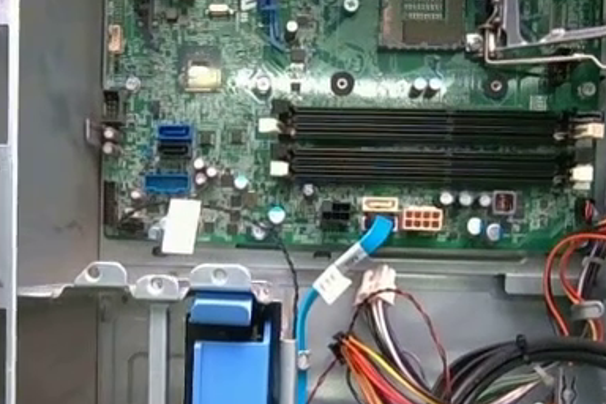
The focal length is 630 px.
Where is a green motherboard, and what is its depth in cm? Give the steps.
Pixel: (299, 84)
Edge pixels: (106, 78), (600, 78)
Span in the image = 600 - 106 = 494 px
Actual span: about 24.3 cm
Depth = focal length * actual span / span in the image = 630 * 24.3 / 494 = 31.0 cm
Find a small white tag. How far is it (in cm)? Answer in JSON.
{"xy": [182, 210], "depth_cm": 26.0}
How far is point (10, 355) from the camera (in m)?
0.172
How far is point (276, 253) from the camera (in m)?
0.320
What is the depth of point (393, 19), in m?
0.303
